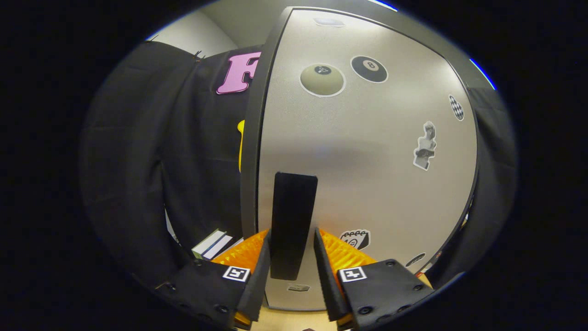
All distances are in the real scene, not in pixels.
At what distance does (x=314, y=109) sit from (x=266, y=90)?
50mm

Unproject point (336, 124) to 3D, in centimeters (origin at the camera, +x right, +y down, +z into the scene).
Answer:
(3.2, -4.7, 12.1)

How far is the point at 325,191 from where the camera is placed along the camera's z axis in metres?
0.131

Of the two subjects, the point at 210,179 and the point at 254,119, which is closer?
the point at 254,119

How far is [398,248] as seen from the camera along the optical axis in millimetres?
145

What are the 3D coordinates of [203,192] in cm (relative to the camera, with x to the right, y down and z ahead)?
(-45.3, 11.6, 61.0)

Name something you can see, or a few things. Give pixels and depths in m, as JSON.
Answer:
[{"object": "cabinet door", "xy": [367, 152], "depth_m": 0.124}, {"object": "black eight-ball sticker", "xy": [369, 69], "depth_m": 0.108}]

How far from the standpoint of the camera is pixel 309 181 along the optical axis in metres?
0.126

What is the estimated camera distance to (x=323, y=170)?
5.05 inches

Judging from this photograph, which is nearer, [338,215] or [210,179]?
[338,215]

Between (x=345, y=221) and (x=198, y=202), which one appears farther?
(x=198, y=202)

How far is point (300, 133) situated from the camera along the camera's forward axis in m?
0.125

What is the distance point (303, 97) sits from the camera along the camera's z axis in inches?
4.62

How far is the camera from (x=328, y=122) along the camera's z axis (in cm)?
12.1

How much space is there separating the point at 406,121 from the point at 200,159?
2.428ft

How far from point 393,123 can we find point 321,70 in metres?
0.091

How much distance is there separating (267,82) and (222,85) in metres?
0.679

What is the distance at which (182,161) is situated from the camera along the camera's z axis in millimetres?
587
